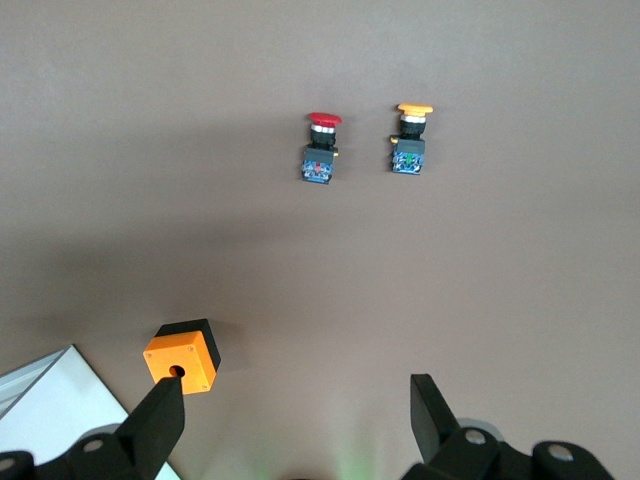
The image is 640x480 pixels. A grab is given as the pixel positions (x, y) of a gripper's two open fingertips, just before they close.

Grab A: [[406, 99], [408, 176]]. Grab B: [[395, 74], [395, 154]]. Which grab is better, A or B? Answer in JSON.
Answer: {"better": "A", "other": "finger_hits_object"}

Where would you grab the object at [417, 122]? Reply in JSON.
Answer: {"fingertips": [[381, 136], [430, 140]]}

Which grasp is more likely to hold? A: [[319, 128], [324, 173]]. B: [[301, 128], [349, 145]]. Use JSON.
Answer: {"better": "B", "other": "too_narrow"}

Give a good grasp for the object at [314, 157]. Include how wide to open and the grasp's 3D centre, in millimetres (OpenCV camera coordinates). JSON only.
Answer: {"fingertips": [[298, 143], [346, 152]], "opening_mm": 58, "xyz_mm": [1, -112, 465]}

